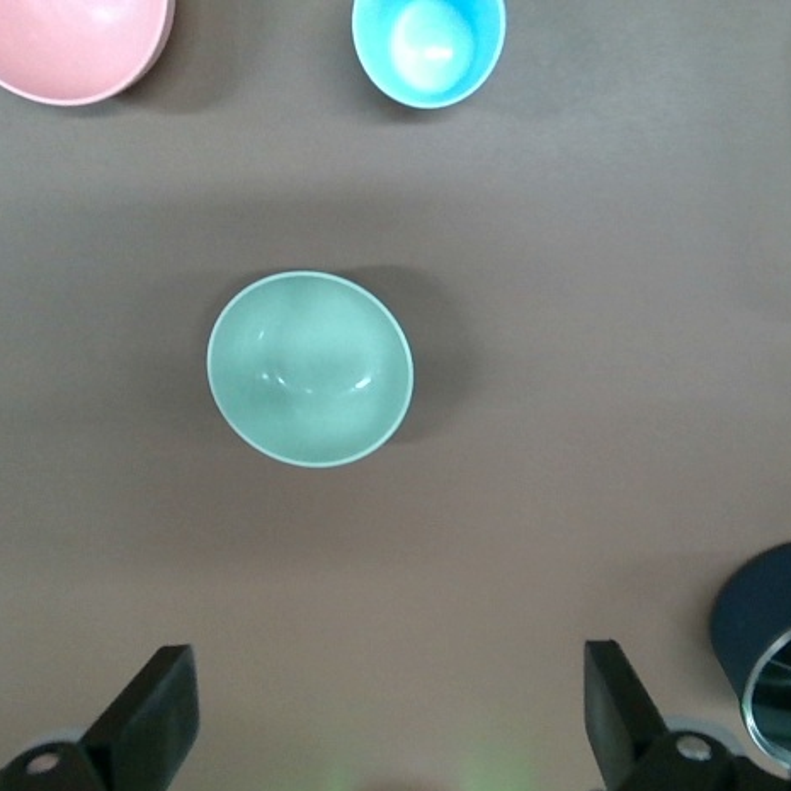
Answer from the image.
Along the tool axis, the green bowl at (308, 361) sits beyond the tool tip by 0.32 metres.
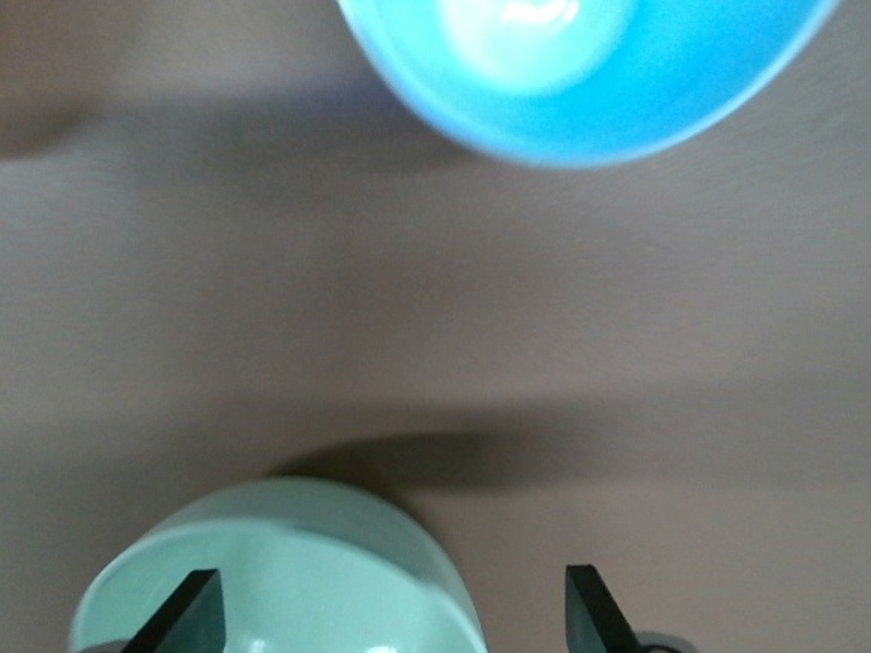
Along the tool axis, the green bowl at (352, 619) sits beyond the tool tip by 0.06 metres.
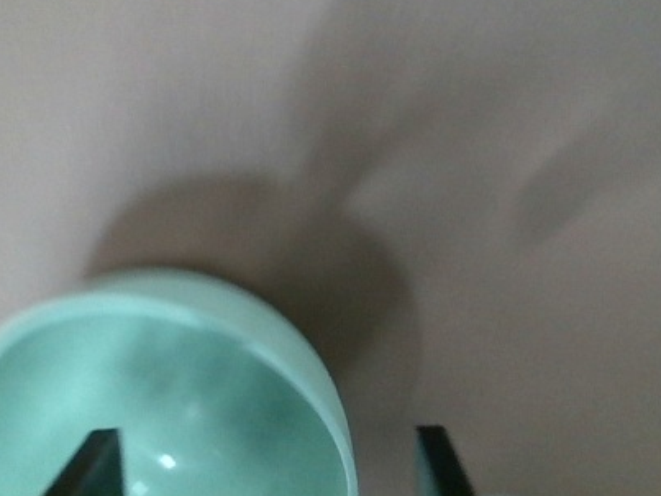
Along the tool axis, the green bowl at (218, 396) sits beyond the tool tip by 0.09 metres.
